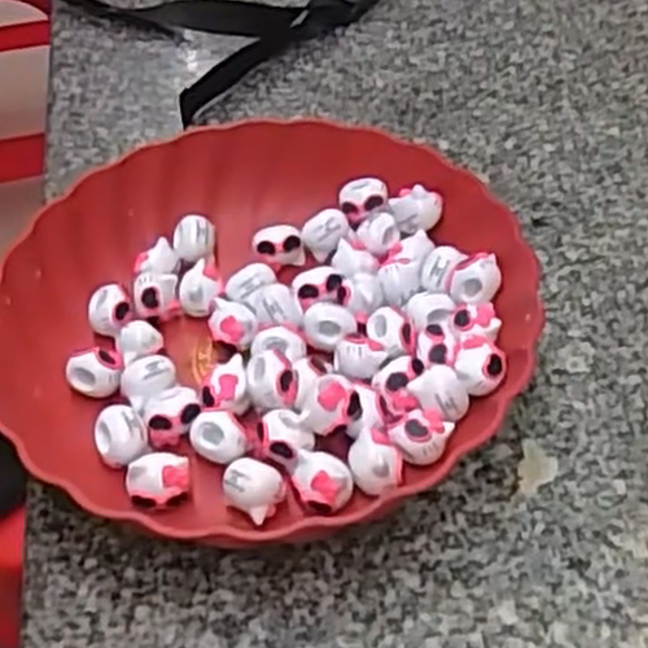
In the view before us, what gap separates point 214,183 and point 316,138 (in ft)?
0.199

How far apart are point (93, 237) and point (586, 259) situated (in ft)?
0.842

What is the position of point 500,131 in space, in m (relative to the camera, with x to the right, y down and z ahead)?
(0.108, -0.117, 0.580)

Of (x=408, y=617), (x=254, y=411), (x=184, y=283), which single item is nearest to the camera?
(x=408, y=617)

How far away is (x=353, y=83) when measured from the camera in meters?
0.627

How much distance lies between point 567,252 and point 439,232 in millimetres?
72

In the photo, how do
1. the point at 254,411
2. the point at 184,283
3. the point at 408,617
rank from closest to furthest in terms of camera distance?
1. the point at 408,617
2. the point at 254,411
3. the point at 184,283

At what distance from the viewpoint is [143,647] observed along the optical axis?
379 mm

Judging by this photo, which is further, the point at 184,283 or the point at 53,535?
the point at 184,283

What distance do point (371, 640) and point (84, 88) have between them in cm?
43.2

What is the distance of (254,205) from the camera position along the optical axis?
52.0 cm

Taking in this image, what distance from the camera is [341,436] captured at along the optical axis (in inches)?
16.26

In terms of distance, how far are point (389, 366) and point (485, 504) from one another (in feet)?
0.236

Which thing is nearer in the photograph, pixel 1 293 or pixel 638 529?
pixel 638 529

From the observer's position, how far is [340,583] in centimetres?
39.1

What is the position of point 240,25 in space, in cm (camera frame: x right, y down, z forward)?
(-6.0, -21.4, 67.6)

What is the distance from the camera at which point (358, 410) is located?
0.417 metres

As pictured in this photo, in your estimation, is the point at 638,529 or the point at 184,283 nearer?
the point at 638,529

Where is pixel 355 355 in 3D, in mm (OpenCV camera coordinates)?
(14, 14, 438)

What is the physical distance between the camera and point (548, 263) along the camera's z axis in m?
0.501

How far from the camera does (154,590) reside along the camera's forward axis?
394 millimetres

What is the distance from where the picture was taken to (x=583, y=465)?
16.52 inches

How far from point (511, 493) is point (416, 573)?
5.5 cm
